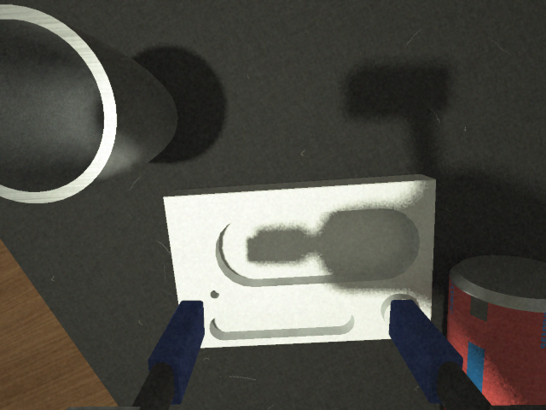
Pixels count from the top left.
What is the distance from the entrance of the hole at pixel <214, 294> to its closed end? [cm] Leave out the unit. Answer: 0.7
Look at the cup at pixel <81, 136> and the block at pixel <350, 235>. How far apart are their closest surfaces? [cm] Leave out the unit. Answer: 2.2
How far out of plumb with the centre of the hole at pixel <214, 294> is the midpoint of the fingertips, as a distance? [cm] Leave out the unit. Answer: 5.4
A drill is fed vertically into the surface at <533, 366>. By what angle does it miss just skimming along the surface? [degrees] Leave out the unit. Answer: 77
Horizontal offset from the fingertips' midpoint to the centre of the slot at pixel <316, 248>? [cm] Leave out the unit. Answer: 1.6
